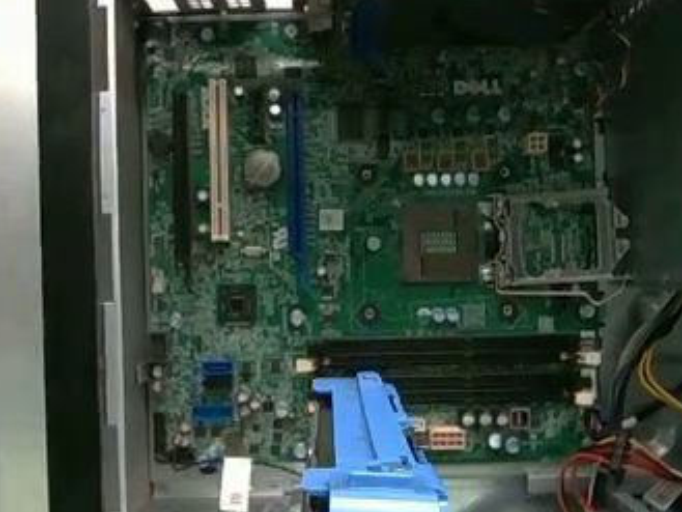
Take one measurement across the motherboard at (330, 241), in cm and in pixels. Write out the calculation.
Real size ≈ 24.8 cm
Edges: (148, 244), (621, 238)
Size in the image = sqrt((621 - 148)^2 + (244 - 238)^2) = 473 px
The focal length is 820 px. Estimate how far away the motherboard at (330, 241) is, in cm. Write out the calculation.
Depth = focal length * real size / size in the image = 820 * 24.8 / 473 = 43.0 cm
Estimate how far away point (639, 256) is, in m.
0.405
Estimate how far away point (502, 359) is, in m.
0.441
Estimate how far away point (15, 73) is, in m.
0.462
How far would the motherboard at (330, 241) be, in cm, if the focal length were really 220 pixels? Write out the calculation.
Depth = focal length * real size / size in the image = 220 * 24.8 / 473 = 11.5 cm
